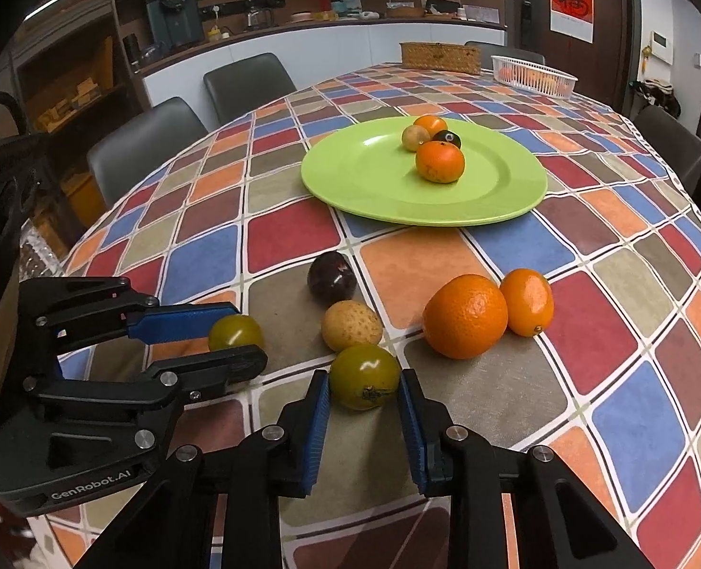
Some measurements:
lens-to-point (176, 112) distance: 66.9 centimeters
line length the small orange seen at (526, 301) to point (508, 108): 47.1 centimeters
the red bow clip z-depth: no red bow clip visible
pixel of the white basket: (535, 75)
